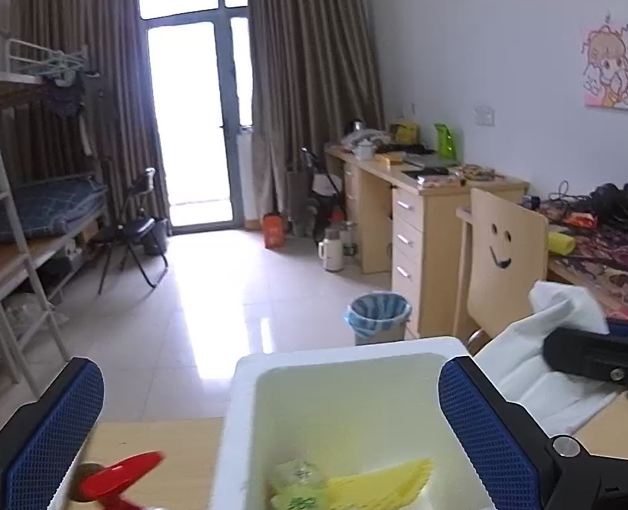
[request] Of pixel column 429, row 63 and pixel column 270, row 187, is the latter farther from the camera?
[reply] Yes.
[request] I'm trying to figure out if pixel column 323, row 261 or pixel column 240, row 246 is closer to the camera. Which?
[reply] Pixel column 323, row 261.
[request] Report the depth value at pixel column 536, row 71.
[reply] 1.43 meters.
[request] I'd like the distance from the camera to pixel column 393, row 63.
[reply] 2.96 meters.
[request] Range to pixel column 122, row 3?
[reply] 2.76 meters.
